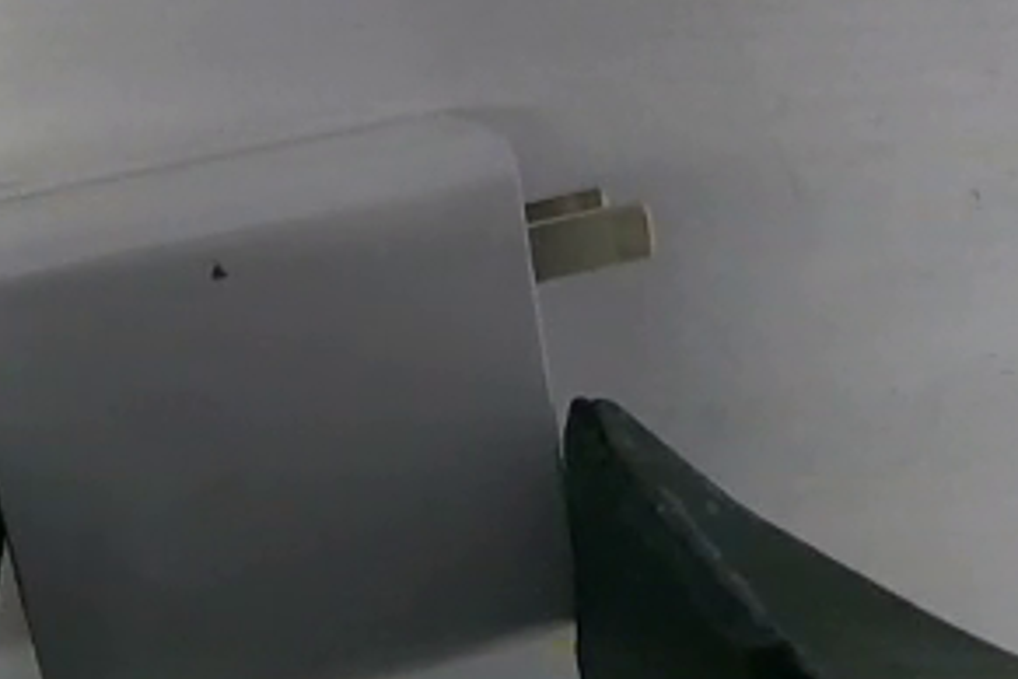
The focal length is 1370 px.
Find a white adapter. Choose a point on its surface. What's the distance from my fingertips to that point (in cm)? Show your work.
Where the fingertips would meet: pixel (297, 420), depth ≈ 14.9 cm
White adapter: pixel (260, 379), depth ≈ 13.1 cm
Ahead = object depth - fingertip depth = 13.1 - 14.9 = -1.8 cm
Right of the fingertips ≈ -0.3 cm
Down from the fingertips ≈ -0.6 cm
Straight-line distance = √(ahead² + right² + down²) = √((-1.8)² + (-0.3)² + (-0.6)²) = 1.9 cm
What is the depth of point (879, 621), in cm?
8.6
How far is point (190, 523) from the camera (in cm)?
13.2
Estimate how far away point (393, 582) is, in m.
0.137
